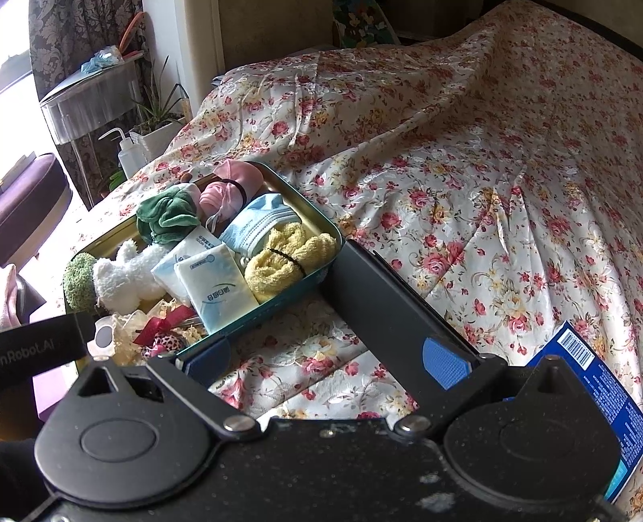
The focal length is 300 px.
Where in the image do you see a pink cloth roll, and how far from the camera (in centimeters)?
(231, 187), 31.9 centimeters

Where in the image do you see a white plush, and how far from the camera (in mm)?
(125, 277), 243 mm

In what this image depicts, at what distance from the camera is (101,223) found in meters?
0.360

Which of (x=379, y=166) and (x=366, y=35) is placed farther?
(x=366, y=35)

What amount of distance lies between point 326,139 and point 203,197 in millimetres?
190

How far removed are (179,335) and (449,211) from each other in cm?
32.6

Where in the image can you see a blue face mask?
(257, 227)

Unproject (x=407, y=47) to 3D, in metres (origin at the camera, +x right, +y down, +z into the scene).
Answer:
(0.193, -0.538, 0.578)

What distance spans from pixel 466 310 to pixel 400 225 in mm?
126

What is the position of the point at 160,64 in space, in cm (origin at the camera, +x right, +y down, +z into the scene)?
(-45.7, -54.3, 57.8)

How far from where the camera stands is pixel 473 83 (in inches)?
18.82

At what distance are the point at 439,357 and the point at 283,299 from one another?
0.176 m

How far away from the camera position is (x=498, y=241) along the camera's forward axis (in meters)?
0.315

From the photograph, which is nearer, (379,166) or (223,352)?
(223,352)

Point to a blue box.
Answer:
(595,382)

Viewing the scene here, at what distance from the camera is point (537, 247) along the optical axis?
30.4 cm

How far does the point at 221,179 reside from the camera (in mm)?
360

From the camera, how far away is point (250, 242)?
0.285 meters

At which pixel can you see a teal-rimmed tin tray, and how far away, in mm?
[334,231], 309 mm

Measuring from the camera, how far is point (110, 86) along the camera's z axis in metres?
0.527

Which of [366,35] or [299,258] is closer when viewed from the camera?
[299,258]

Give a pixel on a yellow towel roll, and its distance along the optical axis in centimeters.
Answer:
[287,261], 26.7 centimeters

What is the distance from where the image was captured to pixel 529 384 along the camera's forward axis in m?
0.064
